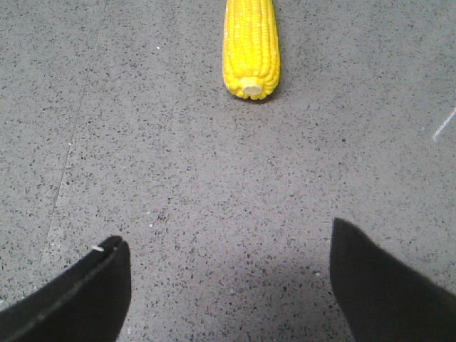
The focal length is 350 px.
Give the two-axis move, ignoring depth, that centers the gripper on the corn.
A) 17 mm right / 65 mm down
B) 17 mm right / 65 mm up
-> B)
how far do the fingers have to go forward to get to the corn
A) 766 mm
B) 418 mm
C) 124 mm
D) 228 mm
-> D)
